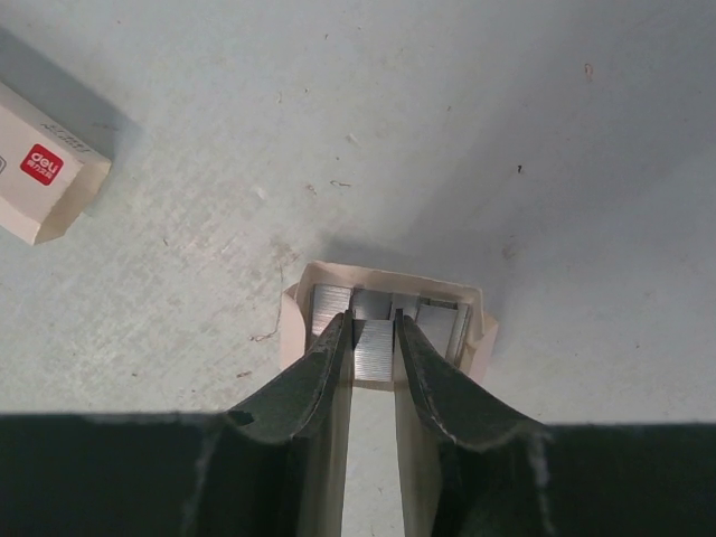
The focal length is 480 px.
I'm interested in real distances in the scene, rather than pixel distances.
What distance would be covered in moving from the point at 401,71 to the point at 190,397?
0.14m

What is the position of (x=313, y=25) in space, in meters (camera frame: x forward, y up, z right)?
(0.125, 0.063, -0.011)

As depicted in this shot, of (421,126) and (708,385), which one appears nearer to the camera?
(421,126)

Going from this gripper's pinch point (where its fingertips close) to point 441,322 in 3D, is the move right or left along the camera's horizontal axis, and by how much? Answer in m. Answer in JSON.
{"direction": "right", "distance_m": 0.022}

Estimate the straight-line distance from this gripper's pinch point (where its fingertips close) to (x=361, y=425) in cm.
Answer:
5.5

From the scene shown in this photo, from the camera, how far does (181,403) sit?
7.39 inches

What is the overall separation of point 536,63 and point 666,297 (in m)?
0.09

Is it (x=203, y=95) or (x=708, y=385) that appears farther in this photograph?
(x=708, y=385)

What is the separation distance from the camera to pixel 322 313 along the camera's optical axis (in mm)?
153

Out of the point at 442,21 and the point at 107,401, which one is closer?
the point at 442,21

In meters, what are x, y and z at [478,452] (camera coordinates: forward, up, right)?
(0.041, -0.016, 0.010)

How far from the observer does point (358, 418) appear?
18.2 centimetres

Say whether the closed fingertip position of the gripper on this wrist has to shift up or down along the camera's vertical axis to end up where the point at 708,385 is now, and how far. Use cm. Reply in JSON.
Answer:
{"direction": "down", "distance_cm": 2.4}

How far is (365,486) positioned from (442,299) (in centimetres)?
9.7

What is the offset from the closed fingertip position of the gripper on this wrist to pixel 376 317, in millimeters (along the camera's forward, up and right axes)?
(2, 2, 1)

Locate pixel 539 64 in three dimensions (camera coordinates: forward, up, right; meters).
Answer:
(0.123, 0.053, 0.047)

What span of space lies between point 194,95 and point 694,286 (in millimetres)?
161

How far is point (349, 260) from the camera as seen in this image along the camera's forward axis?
0.15 m

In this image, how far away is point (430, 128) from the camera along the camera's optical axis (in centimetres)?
13.3

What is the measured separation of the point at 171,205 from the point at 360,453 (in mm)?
116

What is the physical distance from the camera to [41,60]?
0.14 meters

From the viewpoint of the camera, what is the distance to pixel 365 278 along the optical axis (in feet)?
0.48

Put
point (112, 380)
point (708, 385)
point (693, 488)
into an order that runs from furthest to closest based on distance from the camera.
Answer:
point (112, 380)
point (708, 385)
point (693, 488)

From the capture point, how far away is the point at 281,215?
5.89 inches

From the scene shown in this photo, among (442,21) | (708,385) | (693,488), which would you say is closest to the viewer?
(693,488)

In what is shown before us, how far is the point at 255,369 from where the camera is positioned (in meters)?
0.18

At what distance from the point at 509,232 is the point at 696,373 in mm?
86
